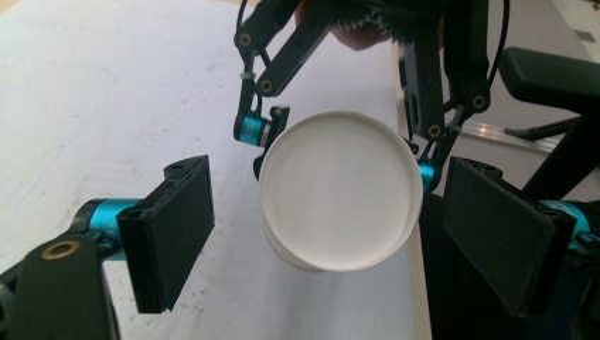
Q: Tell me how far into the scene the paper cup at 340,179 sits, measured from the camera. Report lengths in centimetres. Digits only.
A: 10.6
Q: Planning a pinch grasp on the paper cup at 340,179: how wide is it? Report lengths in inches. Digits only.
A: 2.2
